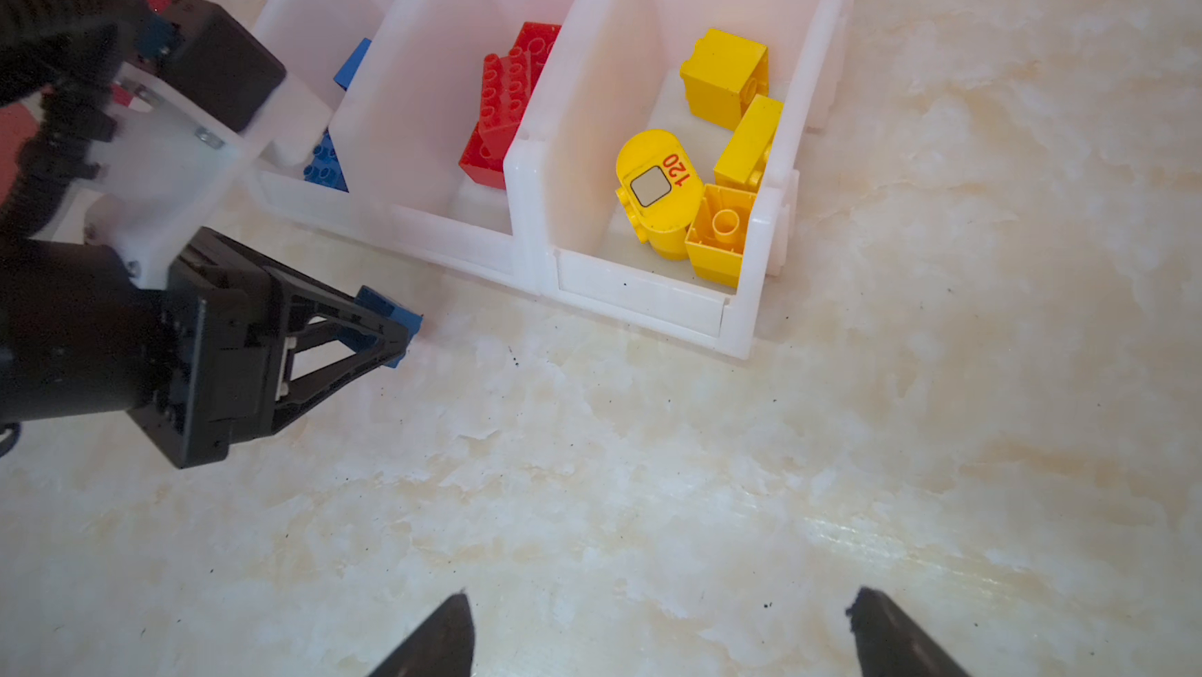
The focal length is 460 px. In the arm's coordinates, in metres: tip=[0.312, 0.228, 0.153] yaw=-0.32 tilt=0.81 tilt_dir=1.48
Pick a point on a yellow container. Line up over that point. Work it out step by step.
Yellow container: at (658, 191)
Where the gripper would land: (726, 571)
Gap right in the picture ≈ -0.026 m
Gap up in the picture ≈ 0.178 m
Picture right, in the arm's axes = (cos(yaw), sin(yaw)) = (cos(-0.32), sin(-0.32)) = (0.949, -0.315)
Picture up, in the arm's axes = (-sin(yaw), cos(yaw)) = (0.315, 0.949)
Move = gap right * picture right + gap up * picture up = -0.026 * (0.949, -0.315) + 0.178 * (0.315, 0.949) = (0.031, 0.177) m
Target = tip + move = (0.312, 0.228) + (0.031, 0.177) = (0.343, 0.405) m
Distance to move = sqrt(0.031^2 + 0.177^2) = 0.180 m
Lined up before the move (within 0.02 m)? 0.180 >= 0.02, so no
